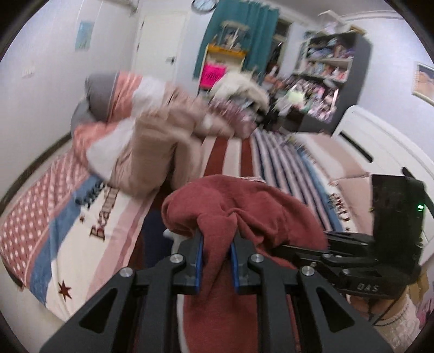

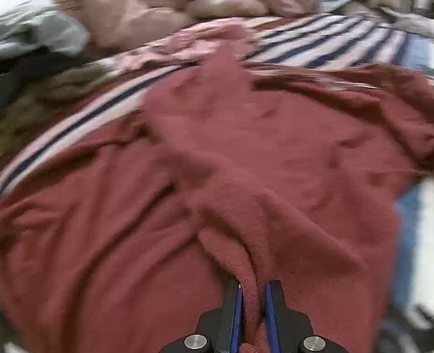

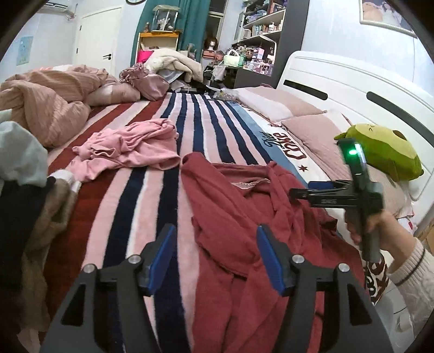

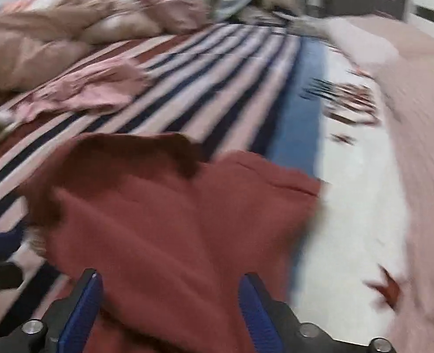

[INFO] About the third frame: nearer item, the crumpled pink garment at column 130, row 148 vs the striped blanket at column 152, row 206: striped blanket
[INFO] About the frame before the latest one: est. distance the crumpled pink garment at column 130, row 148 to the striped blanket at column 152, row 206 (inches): 6.1
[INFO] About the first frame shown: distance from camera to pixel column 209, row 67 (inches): 84.8
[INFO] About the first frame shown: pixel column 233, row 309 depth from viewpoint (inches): 3.4
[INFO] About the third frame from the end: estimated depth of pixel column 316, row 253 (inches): 5.4
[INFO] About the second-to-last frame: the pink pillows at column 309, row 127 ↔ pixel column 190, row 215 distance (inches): 26.0
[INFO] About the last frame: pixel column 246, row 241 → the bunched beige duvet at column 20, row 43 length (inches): 31.2
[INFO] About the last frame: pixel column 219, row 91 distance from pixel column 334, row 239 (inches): 14.6
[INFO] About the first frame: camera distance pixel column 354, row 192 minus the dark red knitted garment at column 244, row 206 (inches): 24.7
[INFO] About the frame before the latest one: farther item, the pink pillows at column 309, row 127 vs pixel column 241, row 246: pink pillows at column 309, row 127
